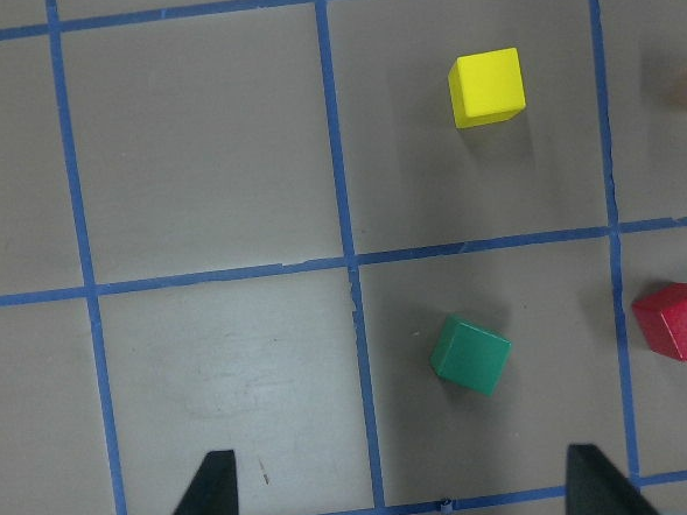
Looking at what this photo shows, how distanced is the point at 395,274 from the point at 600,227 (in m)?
0.191

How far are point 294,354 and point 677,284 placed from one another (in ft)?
1.160

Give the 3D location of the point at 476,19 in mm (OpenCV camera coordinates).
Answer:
(118, -212, 482)

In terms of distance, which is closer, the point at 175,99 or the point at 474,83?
the point at 474,83

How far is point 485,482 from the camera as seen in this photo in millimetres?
500

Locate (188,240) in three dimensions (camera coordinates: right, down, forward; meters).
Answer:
(-0.141, -0.015, 0.495)

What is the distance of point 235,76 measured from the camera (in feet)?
1.599

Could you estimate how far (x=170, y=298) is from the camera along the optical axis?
497 mm

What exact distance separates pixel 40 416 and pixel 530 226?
0.484 metres

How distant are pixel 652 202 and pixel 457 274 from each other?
0.189 m

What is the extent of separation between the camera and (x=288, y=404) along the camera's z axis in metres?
0.500

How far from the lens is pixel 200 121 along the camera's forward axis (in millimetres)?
490

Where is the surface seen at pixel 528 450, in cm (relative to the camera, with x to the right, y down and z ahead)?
(17.3, 18.0, 49.8)

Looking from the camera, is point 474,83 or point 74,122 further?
point 74,122

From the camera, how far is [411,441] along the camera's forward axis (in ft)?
1.639

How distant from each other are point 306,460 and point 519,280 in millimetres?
259

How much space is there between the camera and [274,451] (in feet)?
1.648

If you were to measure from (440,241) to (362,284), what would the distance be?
0.267 ft

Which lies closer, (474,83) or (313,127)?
(474,83)

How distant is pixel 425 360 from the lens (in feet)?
1.628

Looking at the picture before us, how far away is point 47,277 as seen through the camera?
0.498 m
